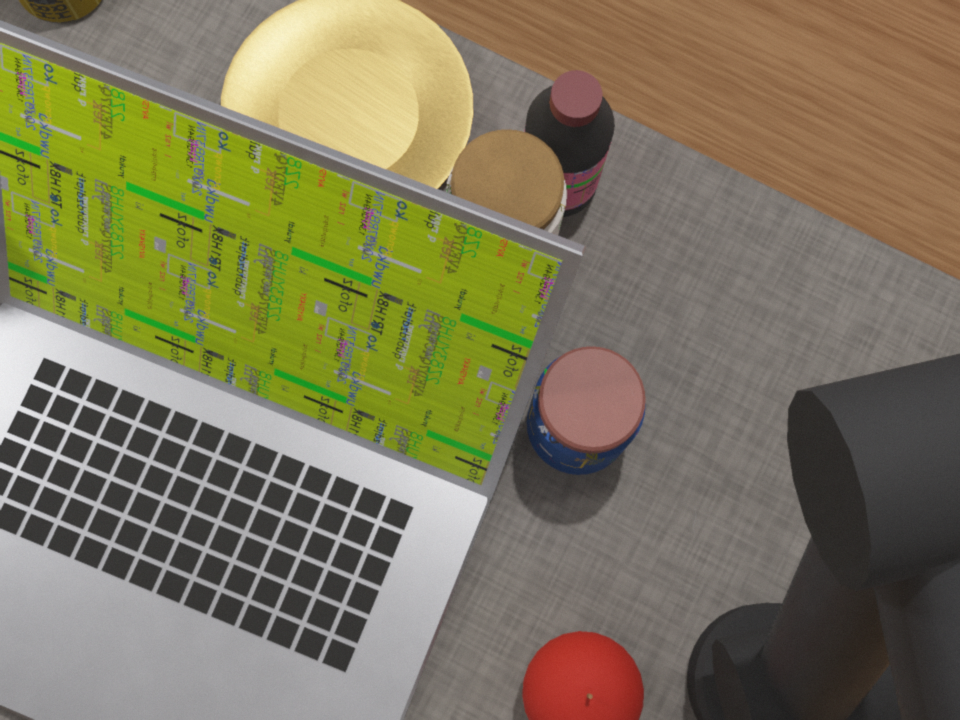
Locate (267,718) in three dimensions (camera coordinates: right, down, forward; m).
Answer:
(-0.131, 0.222, 0.758)

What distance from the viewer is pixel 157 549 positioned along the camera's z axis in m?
0.78

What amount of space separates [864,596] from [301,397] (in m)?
0.40

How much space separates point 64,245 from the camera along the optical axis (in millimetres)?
756

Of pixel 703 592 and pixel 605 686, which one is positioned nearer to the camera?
pixel 605 686

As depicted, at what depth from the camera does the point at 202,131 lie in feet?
2.17

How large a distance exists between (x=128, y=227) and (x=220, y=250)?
6.0 centimetres

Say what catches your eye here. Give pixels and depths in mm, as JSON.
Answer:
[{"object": "laptop", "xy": [238, 403], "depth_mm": 801}, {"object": "bottle", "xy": [574, 132], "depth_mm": 732}]

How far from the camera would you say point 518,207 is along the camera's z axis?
0.71 metres

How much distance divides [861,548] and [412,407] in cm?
37.7

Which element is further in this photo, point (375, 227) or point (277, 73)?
point (277, 73)

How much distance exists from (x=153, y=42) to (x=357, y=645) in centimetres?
44.4

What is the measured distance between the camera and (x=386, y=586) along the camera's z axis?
77.7cm

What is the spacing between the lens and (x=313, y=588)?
2.541 feet

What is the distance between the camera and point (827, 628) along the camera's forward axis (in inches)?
21.19

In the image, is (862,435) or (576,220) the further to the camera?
(576,220)

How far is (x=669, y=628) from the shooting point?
0.79 meters

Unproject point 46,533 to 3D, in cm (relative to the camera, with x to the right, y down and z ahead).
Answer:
(-27.6, 11.0, 77.9)
